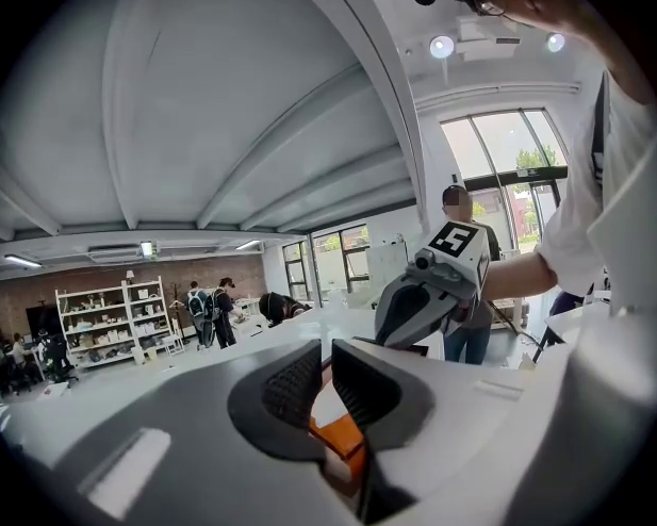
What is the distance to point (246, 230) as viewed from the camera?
0.576 m

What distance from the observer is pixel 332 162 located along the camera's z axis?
27.6cm

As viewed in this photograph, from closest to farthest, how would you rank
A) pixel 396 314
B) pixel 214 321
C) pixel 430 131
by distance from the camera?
pixel 396 314
pixel 214 321
pixel 430 131

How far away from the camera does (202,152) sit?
17.1 centimetres

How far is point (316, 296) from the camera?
0.876 metres

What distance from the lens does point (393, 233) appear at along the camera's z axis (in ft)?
11.825

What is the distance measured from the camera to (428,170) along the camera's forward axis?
2.978 metres

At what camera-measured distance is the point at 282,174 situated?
29.1 cm

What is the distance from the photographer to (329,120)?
0.174m

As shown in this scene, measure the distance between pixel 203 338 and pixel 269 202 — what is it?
10.829 feet

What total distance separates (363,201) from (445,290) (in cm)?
37.5

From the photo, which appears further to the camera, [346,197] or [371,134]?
[346,197]

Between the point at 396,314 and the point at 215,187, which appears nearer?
the point at 396,314

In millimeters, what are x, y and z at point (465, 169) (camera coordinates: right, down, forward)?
(3301, -2259, 2836)

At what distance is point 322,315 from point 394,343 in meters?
0.614

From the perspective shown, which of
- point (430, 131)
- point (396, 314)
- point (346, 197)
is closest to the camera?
point (396, 314)

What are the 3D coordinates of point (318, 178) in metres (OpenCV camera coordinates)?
(-0.021, -0.186, 0.329)

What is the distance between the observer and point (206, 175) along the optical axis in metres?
0.224

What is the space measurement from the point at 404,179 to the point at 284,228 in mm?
483

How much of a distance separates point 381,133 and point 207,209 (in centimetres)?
41.4

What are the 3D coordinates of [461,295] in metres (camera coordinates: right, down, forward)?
(0.157, 0.038, 0.156)

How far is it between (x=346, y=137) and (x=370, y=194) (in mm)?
248

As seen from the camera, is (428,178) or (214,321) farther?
(428,178)
